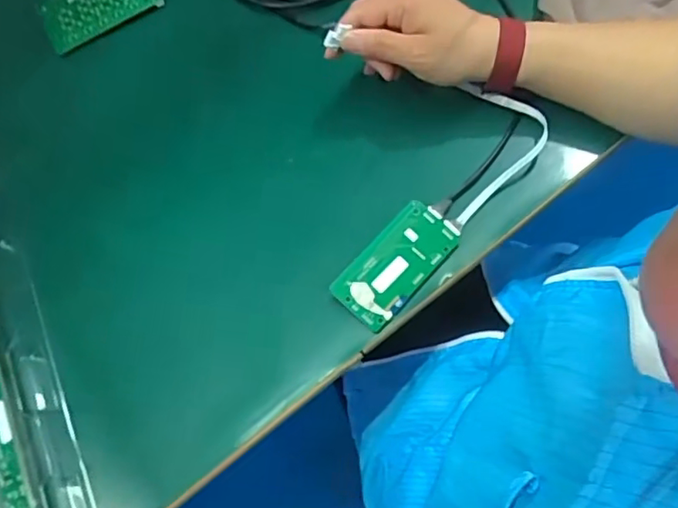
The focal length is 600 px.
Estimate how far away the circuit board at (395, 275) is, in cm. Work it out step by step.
Edge pixels: (442, 215), (351, 314)
Actual size ≈ 10.1 cm
Size in pixels = √((442 − 351)² + (314 − 215)²) = 134 px
Depth = focal length × actual size ÷ size in pixels = 600 × 10.1 ÷ 134 = 45.2 cm
